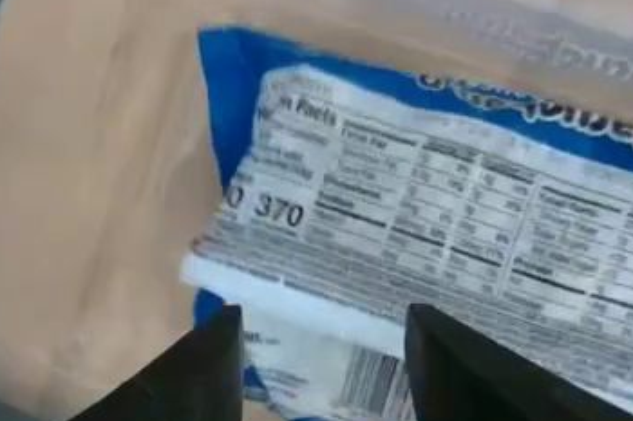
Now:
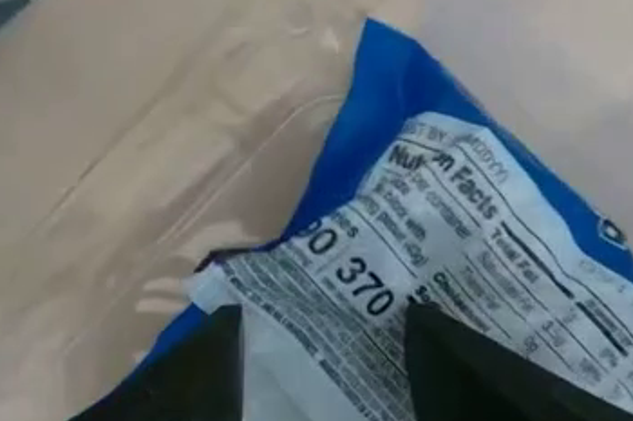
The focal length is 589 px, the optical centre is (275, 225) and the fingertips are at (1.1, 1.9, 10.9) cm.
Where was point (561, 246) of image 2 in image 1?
[393, 114]
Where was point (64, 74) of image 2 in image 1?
[21, 130]
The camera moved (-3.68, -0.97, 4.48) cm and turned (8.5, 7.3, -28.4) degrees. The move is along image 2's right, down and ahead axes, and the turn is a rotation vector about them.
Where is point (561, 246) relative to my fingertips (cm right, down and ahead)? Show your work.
In image 1: (393, 114)
Lens distortion: small
Without the rotation = (393, 114) rotated by (-8.5, -7.3, 28.4) degrees = (335, 250)
Shift in x = 335 - 561 = -226 px
Pixels from centre = 335 - 275 = 60 px
Depth = (focal length * move right - pixels from centre * move ahead) / shift = (589 * (-3.68) - 60 * 4.48) / (-226) = (-2167.52 - 268.8) / (-226) = -2436.32 / (-226) = 10.8 cm
Right of the camera = (x - centre x) * depth / focal length = (561 - 275) * 10.8 / 589 = 5.2 cm
Down from the camera = (y - centre y) * depth / focal length = (246 - 225) * 10.8 / 589 = 0.4 cm
Offset = (right, down, depth) - fingertips = (5.2, 0.4, 10.8) - (1.1, 1.9, 10.9) = (4.1, -1.5, -0.1) cm
Is that point where the fingertips would close? maybe
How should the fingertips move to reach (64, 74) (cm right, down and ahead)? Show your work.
In image 1: (21, 130)
Lens distortion: small
Without the rotation = (21, 130) rotated by (-8.5, -7.3, 28.4) degrees = (-3, 81)
Shift in x = -3 - 64 = -67 px
Pixels from centre = -3 - 275 = -278 px
Depth = (focal length * move right - pixels from centre * move ahead) / shift = (589 * (-3.68) - (-278) * 4.48) / (-67) = (-2167.52 - (-1245.44)) / (-67) = -922.08 / (-67) = 13.8 cm
Right of the camera = (x - centre x) * depth / focal length = (64 - 275) * 13.8 / 589 = -4.9 cm
Down from the camera = (y - centre y) * depth / focal length = (74 - 225) * 13.8 / 589 = -3.5 cm
Offset = (right, down, depth) - fingertips = (-4.9, -3.5, 13.8) - (1.1, 1.9, 10.9) = (-6.0, -5.4, 2.9) cm
Is that point where the fingertips would close? no
